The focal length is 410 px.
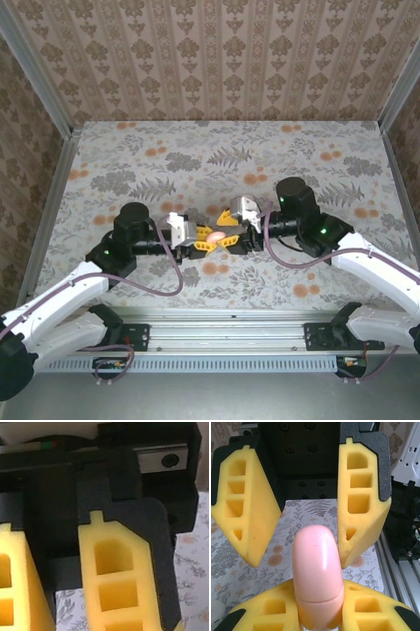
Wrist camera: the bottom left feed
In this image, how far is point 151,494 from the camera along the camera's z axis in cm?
14.8

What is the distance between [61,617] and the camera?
1.453ft

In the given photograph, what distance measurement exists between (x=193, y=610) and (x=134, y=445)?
350 mm

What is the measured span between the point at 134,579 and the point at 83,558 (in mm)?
15

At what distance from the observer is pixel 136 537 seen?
0.12 metres

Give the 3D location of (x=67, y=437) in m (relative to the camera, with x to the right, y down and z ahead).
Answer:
(-0.012, -0.029, 0.141)

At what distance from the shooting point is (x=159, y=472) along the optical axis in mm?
145

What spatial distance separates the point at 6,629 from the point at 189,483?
83 mm

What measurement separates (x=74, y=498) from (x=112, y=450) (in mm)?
20

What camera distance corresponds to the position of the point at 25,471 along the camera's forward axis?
0.13 meters

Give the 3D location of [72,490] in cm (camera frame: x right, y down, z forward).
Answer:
(-1.0, -1.1, 13.4)

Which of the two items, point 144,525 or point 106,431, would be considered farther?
point 106,431

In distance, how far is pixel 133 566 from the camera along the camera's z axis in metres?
0.11

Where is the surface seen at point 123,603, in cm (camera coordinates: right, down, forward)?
(0.5, 2.2, 11.4)

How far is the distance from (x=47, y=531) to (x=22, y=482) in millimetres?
23

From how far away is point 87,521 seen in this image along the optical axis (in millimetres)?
117

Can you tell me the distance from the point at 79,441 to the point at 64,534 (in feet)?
0.11

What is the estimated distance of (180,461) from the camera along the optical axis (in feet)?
0.47

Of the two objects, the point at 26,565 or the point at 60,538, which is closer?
the point at 26,565

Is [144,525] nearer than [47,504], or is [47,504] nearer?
[144,525]

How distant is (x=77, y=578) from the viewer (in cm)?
16.6
